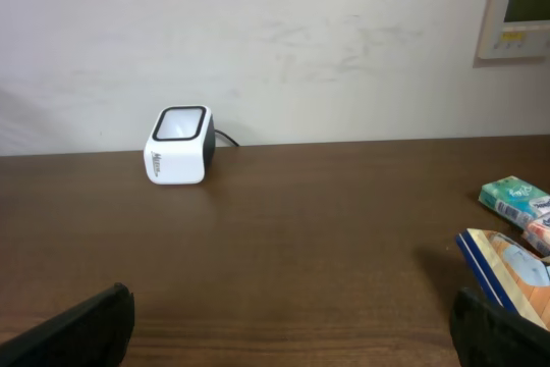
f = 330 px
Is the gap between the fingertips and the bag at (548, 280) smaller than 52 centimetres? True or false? true
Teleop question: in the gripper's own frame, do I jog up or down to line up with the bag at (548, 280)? down
